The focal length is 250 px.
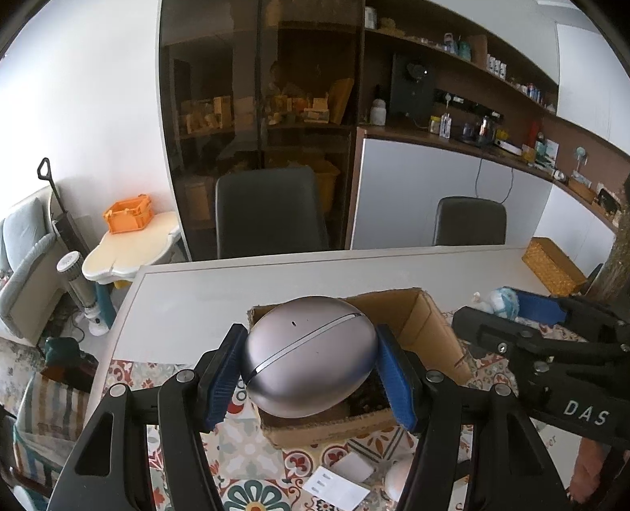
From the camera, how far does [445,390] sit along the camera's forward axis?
6.8 centimetres

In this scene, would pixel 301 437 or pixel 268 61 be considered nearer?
pixel 301 437

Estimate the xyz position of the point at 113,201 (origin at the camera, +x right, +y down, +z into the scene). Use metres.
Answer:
(-1.365, -0.384, 1.251)

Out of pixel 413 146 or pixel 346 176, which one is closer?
pixel 413 146

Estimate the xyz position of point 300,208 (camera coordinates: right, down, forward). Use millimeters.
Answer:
(-52, -171, 896)

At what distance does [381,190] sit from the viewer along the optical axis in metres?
1.05

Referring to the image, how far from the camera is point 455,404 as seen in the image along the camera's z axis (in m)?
0.06

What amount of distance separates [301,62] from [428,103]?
783mm

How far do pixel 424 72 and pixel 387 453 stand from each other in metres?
1.57

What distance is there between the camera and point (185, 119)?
34.33 inches

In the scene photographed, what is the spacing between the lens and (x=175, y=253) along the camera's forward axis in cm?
122.8

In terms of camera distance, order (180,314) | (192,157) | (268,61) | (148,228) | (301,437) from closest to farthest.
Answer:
1. (301,437)
2. (180,314)
3. (268,61)
4. (192,157)
5. (148,228)

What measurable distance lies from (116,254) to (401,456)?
143.3 centimetres

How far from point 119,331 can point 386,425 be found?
21.18 inches

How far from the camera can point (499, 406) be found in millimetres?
54

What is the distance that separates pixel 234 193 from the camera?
827 mm

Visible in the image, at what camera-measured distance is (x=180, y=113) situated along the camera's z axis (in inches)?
33.29

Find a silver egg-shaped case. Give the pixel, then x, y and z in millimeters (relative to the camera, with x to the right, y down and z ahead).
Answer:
[310,356], at (-2, 39, 90)

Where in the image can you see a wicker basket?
(552, 265)

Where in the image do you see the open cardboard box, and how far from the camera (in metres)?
(429, 318), 0.305 metres
